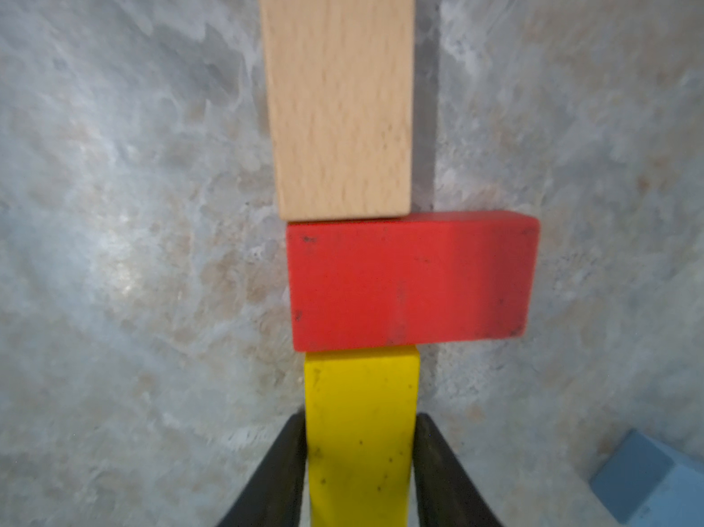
How far left or right should I steer the arm to line up with the light blue block at 657,489? Answer in centimeters. Reply in plain English.
=> 10.3 cm to the right.
For alignment with the yellow block at 361,385, how much vertical motion in the tool frame does the gripper need? Answer in centimeters. Reply in plain English.
=> A correction of 2.6 cm up.
What vertical offset, in the gripper frame, lies between the light blue block at 657,489 and the gripper's approach axis? Answer in centimeters. Reply in plain English.
=> Move 2.7 cm down.
How much up or down, in gripper terms, separates the jaws' aim from the bare wood block at 338,38? Answer in centimeters. Reply in plain English.
=> 9.8 cm up relative to the gripper axis.
